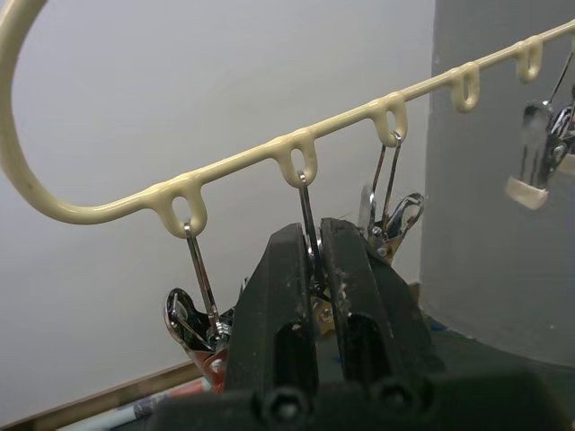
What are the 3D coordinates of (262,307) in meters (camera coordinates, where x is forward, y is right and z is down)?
(0.069, -0.005, 0.018)

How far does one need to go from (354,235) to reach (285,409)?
4.6 cm

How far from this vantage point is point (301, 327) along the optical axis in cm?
6.5

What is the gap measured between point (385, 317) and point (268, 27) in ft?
2.351

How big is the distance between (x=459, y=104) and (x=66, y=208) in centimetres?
17.3

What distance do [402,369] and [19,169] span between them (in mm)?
117

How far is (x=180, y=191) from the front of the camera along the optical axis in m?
0.112

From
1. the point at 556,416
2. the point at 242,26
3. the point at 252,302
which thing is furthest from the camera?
the point at 242,26

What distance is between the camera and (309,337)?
65 millimetres

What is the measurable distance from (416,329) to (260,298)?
3.0cm

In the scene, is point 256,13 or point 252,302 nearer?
point 252,302

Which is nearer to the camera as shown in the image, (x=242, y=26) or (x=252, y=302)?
(x=252, y=302)

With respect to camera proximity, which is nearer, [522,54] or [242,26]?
[522,54]

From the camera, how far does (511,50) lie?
0.570 ft

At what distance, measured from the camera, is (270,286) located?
74 millimetres

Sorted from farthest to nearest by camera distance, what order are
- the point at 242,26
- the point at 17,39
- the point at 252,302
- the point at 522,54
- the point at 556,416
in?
the point at 242,26 > the point at 522,54 > the point at 17,39 > the point at 252,302 > the point at 556,416

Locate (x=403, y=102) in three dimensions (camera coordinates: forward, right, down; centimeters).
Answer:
(14.1, 4.5, -4.5)

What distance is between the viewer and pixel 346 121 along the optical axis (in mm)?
132

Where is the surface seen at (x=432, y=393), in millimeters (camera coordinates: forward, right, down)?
(48, 19, 24)

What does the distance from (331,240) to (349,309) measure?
0.075 ft

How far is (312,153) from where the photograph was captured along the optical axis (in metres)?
0.125

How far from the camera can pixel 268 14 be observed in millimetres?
665

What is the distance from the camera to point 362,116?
135mm
